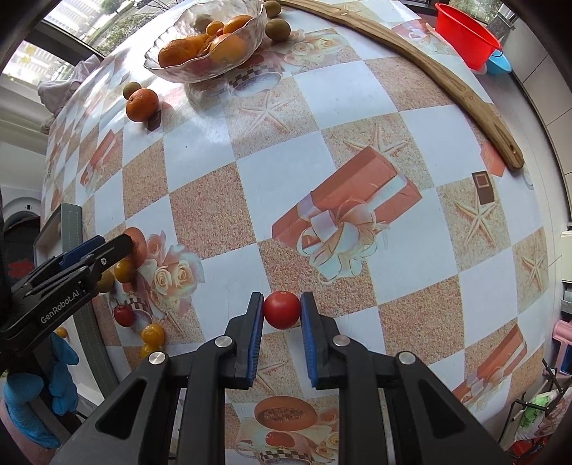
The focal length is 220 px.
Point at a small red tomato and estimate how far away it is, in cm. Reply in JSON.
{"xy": [281, 309], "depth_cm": 11.1}
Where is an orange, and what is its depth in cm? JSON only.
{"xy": [142, 105], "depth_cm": 15.3}
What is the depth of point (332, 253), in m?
0.138
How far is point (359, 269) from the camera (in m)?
0.134
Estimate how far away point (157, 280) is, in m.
0.168
